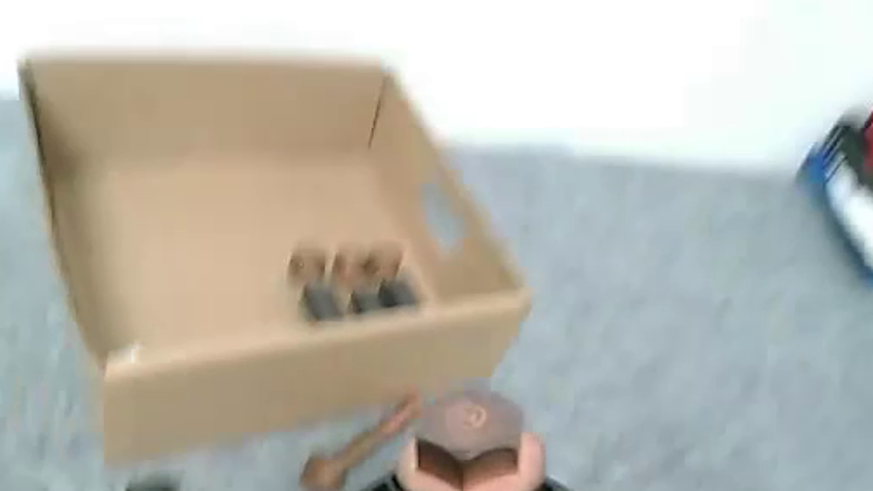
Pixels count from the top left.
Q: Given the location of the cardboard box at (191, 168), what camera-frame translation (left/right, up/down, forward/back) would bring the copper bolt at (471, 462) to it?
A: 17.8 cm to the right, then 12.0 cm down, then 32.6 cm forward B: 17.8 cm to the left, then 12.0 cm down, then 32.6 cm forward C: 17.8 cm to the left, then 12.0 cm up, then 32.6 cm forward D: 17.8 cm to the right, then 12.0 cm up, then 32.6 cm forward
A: C
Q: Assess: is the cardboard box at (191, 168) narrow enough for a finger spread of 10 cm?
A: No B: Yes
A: A
